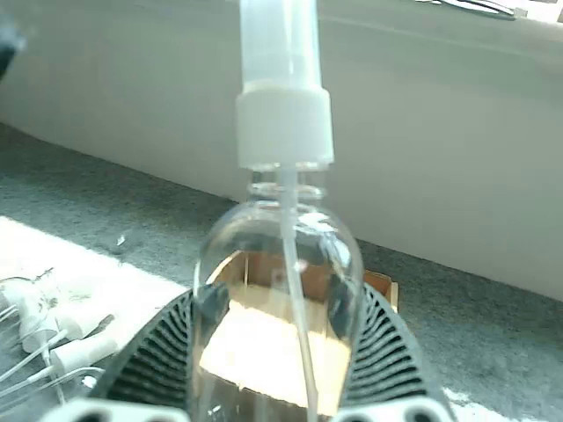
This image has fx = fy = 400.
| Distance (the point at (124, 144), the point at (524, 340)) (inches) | 21.6 |
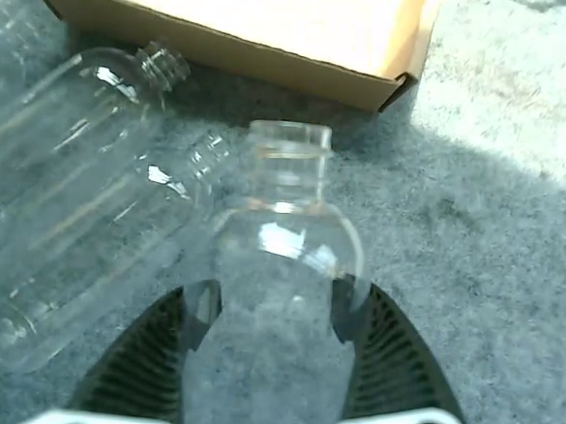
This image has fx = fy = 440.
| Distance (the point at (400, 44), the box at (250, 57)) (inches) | 2.6 |
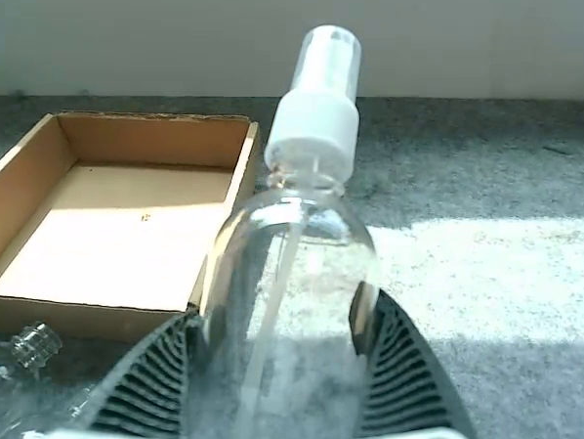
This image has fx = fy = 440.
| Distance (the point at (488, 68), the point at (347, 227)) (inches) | 15.7 |
